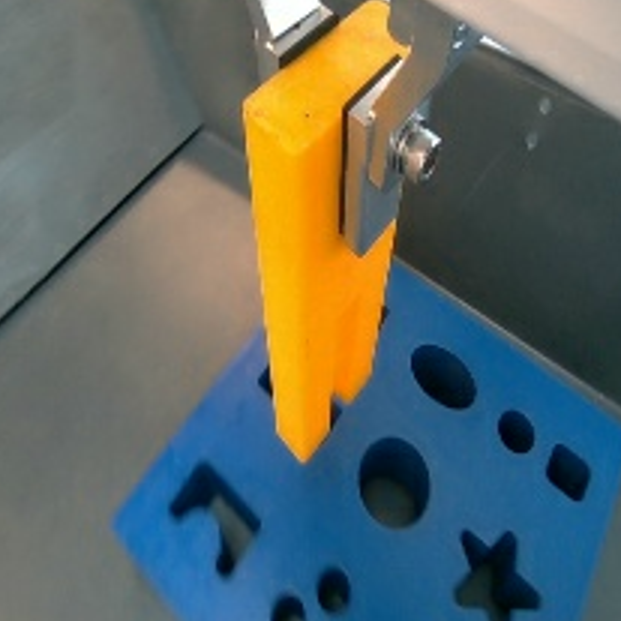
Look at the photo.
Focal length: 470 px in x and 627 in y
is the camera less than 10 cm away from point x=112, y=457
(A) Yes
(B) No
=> (B) No
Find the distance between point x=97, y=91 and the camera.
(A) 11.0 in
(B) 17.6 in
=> (B) 17.6 in
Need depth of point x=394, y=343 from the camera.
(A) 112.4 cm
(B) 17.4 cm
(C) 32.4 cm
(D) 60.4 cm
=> (C) 32.4 cm
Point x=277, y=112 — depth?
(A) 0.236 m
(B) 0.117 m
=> (B) 0.117 m
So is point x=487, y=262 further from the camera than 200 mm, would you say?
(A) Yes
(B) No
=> (A) Yes
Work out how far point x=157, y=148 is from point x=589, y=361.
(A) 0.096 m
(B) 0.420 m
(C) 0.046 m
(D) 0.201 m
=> (B) 0.420 m
